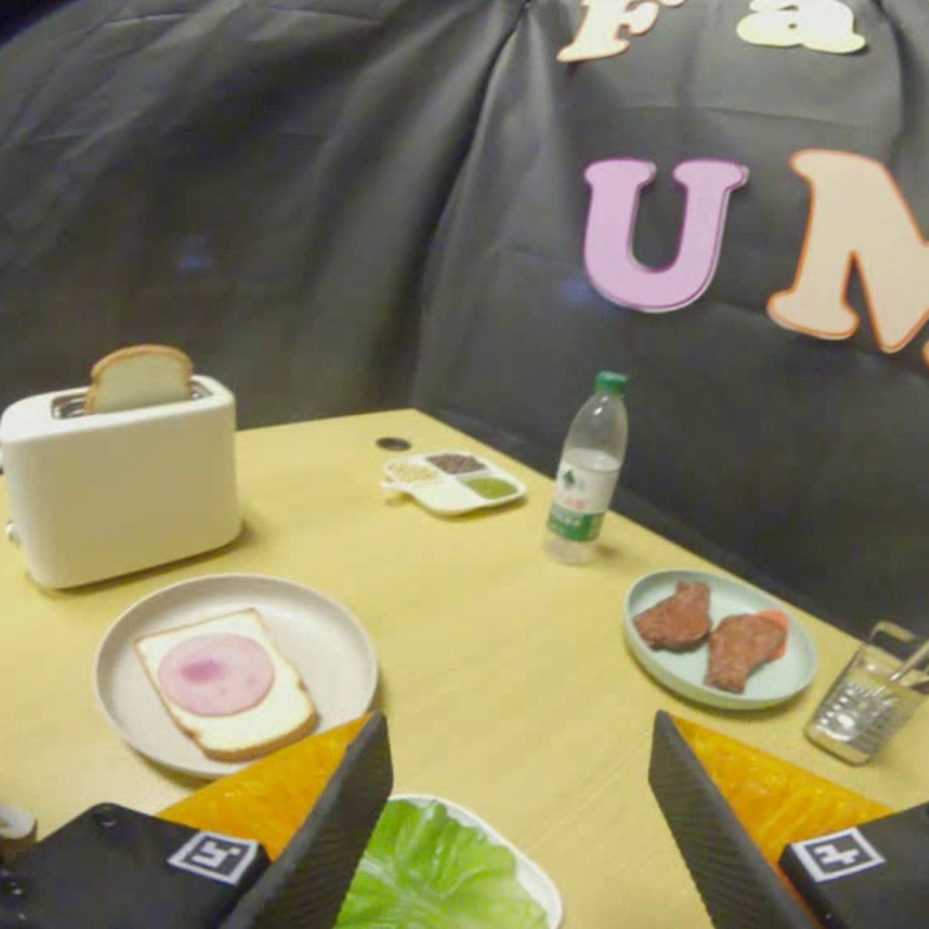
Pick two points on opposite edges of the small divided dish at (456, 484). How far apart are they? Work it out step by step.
True size: about 18.1 cm
Edges: (382, 482), (520, 482)
Apparent size = 520 - 382 = 138 px
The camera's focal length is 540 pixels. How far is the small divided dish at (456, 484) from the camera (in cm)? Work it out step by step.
Depth = focal length * true size / apparent size = 540 * 18.1 / 138 = 70.8 cm
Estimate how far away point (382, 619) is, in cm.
43.6
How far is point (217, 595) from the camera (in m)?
0.369
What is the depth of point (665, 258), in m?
0.673
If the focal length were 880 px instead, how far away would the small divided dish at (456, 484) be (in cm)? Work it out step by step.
Depth = focal length * true size / apparent size = 880 * 18.1 / 138 = 115.4 cm
